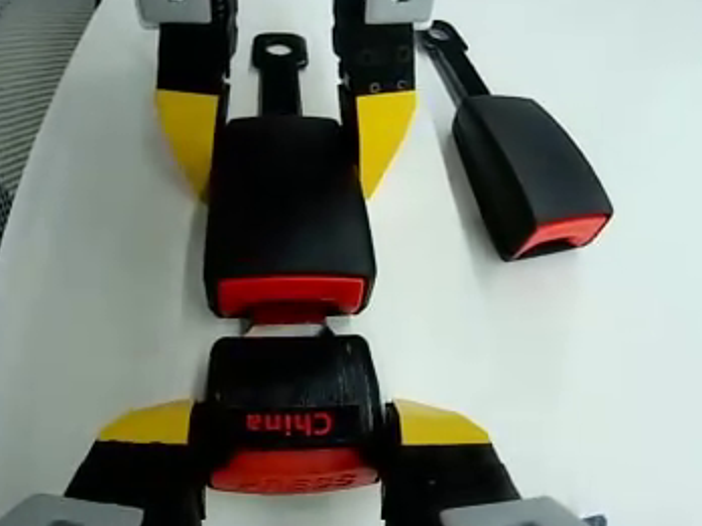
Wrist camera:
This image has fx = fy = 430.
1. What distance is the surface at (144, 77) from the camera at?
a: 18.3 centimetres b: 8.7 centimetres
a
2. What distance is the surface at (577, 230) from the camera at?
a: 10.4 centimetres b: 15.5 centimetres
b
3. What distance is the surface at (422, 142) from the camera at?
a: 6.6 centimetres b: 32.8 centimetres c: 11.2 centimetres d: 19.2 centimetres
d
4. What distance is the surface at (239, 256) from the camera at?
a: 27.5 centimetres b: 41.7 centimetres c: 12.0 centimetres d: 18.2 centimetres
c
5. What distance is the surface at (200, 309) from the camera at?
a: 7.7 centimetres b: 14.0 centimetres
b
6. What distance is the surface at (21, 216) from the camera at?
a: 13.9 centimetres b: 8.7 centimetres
a
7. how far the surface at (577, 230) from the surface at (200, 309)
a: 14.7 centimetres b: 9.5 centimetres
a
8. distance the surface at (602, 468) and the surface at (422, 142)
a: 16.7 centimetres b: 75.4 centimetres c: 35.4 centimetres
a
